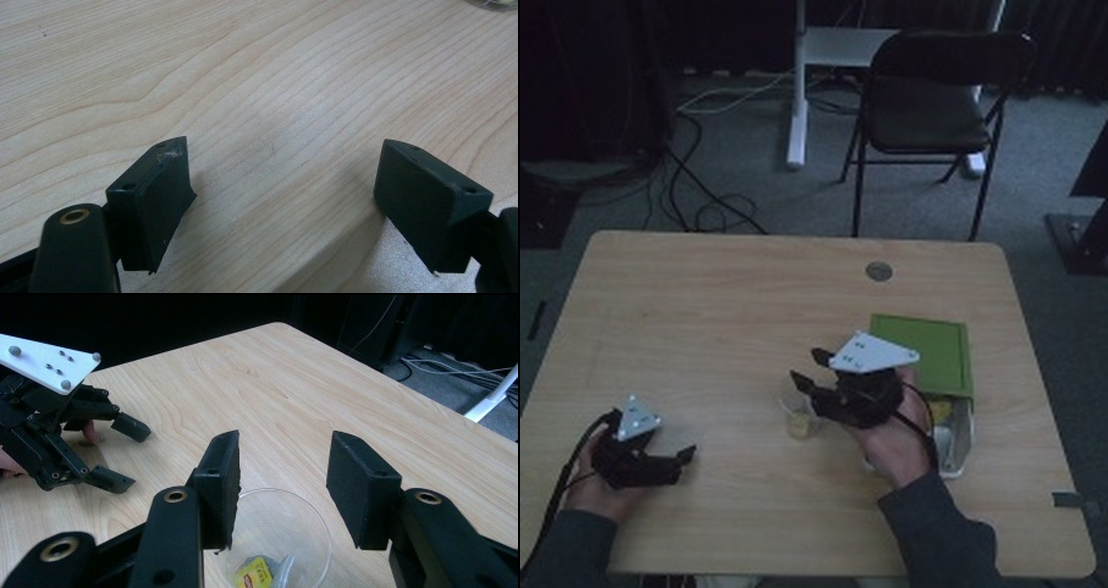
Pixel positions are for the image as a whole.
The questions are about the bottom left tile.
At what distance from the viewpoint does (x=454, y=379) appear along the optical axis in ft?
5.38

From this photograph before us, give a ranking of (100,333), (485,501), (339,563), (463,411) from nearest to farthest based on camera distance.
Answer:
(339,563) < (485,501) < (100,333) < (463,411)

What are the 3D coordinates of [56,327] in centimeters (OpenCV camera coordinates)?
(-54.2, -30.6, 70.8)

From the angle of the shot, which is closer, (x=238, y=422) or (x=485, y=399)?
(x=238, y=422)

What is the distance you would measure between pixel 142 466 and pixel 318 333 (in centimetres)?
151.0

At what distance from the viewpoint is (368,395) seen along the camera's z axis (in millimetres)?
430

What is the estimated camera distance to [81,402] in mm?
272

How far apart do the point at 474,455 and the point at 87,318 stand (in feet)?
3.08

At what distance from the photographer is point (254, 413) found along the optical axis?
380mm

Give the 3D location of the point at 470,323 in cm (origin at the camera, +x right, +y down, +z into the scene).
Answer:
(129.4, -71.7, 160.7)

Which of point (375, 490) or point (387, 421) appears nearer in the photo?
point (375, 490)

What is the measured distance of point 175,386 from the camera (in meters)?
0.42

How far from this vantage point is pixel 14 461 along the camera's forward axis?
233mm

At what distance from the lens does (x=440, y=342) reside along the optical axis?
1.77 m

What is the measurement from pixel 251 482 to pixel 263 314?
112.4cm

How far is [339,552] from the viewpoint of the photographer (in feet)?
0.80

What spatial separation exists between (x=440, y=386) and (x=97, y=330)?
1.76 meters
